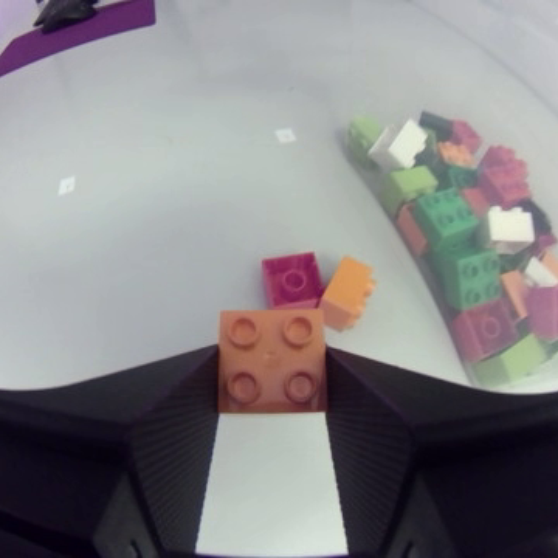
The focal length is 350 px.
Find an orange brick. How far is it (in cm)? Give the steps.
Position in the image: (272, 360)
Edge pixels: (270, 311), (272, 413)
Size in the image = √((272 − 270)² + (413 − 311)²) = 102 px
True size ≈ 2.9 cm
Distance = focal length × true size ÷ size in the image = 350 × 2.9 ÷ 102 = 10.0 cm
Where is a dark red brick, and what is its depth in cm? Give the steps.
Position in the image: (292, 279)
Edge pixels: (265, 287), (319, 278)
Size in the image = √((319 − 265)² + (287 − 278)²) = 55 px
True size ≈ 3.2 cm
Distance = focal length × true size ÷ size in the image = 350 × 3.2 ÷ 55 = 20.4 cm
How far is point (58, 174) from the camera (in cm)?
27.1
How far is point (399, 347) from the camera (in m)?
0.20
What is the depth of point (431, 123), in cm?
16.1
